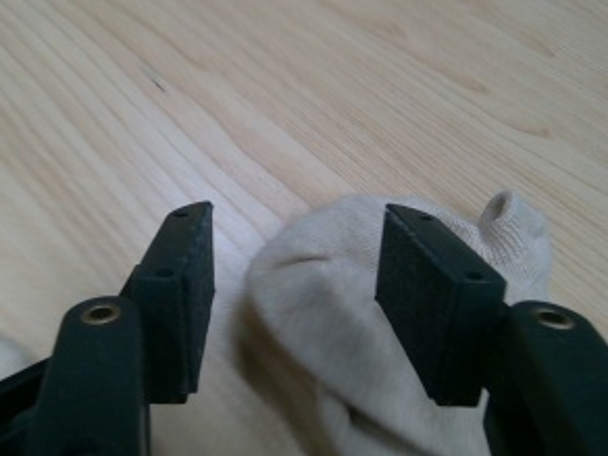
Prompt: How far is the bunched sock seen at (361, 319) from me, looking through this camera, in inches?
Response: about 4.2 inches

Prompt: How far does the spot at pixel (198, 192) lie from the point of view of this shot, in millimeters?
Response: about 148 millimeters

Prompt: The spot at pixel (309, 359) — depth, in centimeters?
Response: about 10.8 centimeters

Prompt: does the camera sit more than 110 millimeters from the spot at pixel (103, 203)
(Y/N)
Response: Y

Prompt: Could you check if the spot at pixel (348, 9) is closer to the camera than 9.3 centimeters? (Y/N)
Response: N

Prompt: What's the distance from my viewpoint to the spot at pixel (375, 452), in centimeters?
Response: about 10.2 centimeters

